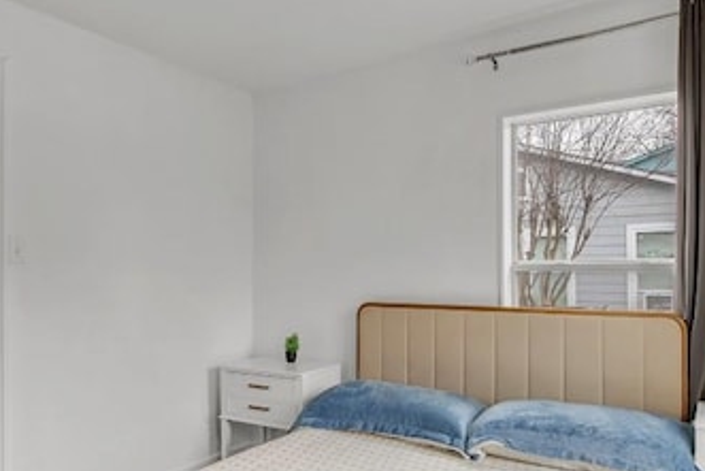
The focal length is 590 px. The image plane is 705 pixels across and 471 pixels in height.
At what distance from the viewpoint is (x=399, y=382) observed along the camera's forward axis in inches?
123

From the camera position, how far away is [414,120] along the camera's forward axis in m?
3.34

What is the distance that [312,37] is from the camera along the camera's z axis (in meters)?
3.07

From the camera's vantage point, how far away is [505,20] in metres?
2.95

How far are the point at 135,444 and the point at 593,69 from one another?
114 inches

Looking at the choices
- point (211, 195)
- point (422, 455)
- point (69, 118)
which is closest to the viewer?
point (422, 455)

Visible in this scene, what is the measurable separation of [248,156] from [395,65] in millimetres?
1101

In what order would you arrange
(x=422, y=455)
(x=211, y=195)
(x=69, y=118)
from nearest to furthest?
(x=422, y=455) < (x=69, y=118) < (x=211, y=195)

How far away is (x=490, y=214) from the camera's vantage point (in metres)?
3.07

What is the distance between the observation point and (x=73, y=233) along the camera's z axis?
9.01ft

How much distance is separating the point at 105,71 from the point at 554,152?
226cm

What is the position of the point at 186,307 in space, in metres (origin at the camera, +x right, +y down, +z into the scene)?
(-0.97, 0.43, 3.34)

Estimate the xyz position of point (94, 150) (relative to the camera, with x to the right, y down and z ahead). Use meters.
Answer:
(-1.28, -0.41, 2.88)

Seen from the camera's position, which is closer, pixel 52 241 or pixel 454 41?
pixel 52 241

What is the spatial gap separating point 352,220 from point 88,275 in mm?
1486

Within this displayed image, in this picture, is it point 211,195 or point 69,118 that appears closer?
point 69,118

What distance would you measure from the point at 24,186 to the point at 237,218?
140 cm

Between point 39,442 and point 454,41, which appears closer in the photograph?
point 39,442

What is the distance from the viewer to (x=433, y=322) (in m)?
3.07

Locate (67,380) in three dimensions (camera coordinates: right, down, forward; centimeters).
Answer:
(-136, 69, 266)

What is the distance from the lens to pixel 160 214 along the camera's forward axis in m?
3.22

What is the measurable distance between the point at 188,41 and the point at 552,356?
234 cm

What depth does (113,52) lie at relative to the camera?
119 inches
